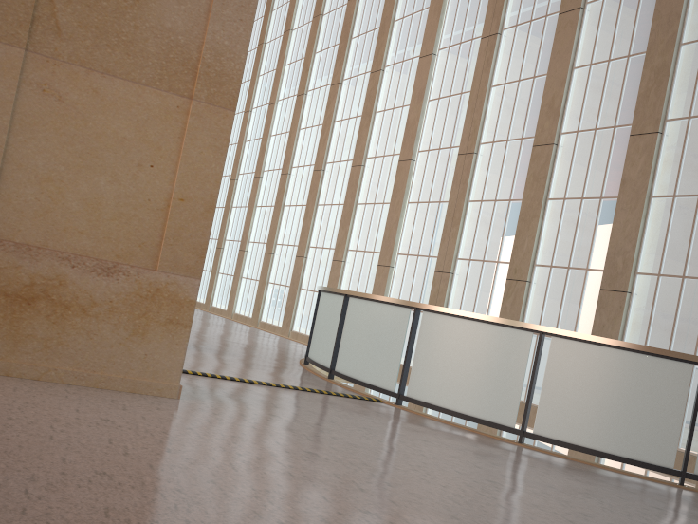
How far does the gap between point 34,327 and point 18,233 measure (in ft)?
3.45

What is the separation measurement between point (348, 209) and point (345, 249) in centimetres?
149

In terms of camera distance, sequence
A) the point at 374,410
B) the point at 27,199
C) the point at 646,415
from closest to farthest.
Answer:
the point at 27,199 → the point at 646,415 → the point at 374,410

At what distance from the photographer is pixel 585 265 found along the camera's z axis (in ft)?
64.6

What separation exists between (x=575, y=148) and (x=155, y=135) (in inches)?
534

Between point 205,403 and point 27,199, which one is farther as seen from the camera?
point 205,403

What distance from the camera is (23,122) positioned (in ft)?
29.6

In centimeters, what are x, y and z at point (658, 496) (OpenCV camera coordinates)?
(369, 281, 1017)

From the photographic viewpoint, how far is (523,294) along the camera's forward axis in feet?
69.3

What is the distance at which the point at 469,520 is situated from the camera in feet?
22.4

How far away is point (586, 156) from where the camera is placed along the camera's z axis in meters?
20.4

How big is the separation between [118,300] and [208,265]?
3405 cm

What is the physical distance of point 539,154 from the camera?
71.3ft

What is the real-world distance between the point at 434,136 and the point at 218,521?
22234 mm

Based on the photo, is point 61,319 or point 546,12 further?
point 546,12

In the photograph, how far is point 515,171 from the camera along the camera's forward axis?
890 inches

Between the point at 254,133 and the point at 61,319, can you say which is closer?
the point at 61,319

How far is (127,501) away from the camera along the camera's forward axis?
5.30 m

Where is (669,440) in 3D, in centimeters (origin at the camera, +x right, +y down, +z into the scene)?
(432, 242, 1154)

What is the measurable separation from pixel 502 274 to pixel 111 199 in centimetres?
1447

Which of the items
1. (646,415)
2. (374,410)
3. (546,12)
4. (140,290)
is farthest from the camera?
(546,12)

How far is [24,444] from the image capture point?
6.19 metres

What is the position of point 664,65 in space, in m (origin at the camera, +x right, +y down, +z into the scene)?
(6.84, -4.27, 18.66)
